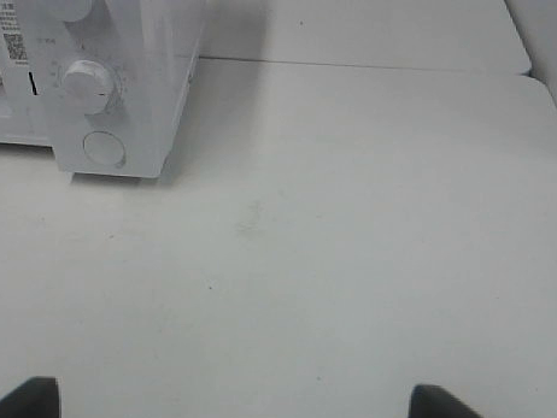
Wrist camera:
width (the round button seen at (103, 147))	3.6 centimeters.
